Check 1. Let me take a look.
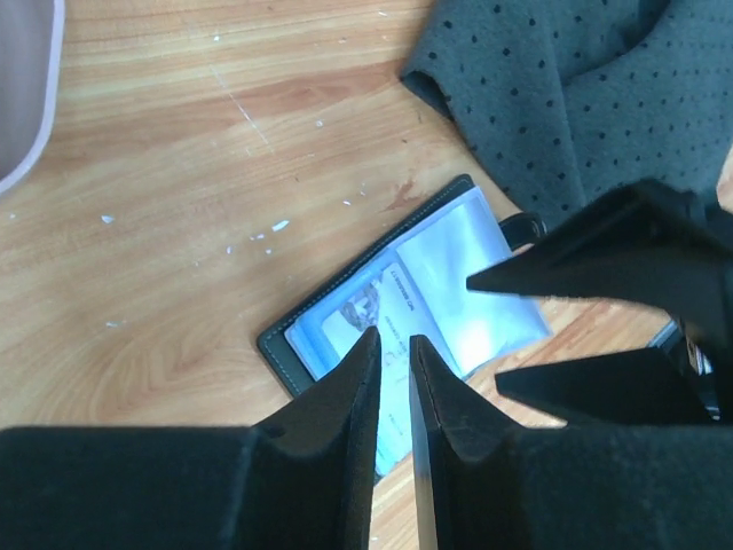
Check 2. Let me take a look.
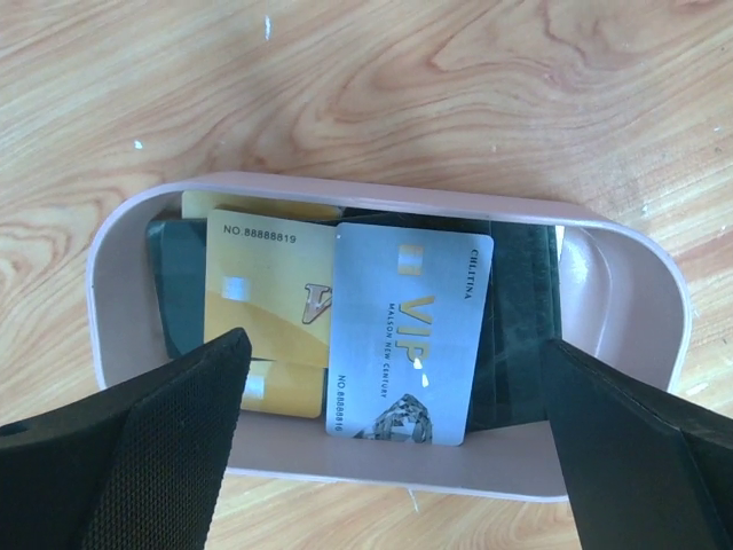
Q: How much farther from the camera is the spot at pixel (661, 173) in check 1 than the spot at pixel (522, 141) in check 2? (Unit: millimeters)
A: 191 mm.
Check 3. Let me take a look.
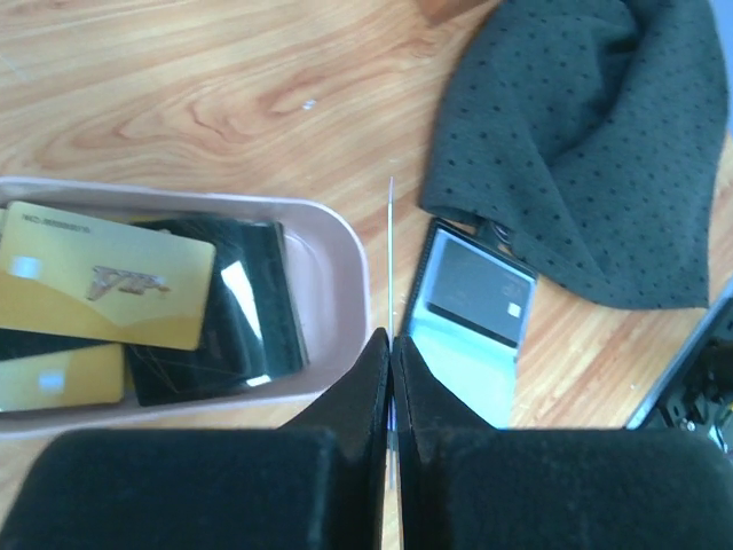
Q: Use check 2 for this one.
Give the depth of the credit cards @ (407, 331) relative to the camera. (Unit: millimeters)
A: ~178 mm.
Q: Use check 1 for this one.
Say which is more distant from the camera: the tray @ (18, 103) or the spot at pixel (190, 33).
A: The spot at pixel (190, 33).
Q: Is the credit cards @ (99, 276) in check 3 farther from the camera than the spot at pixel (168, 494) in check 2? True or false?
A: True.
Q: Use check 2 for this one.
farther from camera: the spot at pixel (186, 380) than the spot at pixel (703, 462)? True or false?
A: True.
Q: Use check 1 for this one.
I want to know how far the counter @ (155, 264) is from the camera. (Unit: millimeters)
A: ~202 mm.
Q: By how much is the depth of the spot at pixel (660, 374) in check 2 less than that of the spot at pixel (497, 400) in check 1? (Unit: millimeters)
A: 159 mm.
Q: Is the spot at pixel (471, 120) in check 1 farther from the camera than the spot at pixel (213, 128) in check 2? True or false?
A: True.
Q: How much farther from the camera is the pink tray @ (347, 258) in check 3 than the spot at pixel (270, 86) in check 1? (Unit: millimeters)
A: 52 mm.
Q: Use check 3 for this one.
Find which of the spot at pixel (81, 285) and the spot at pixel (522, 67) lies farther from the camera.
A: The spot at pixel (522, 67).
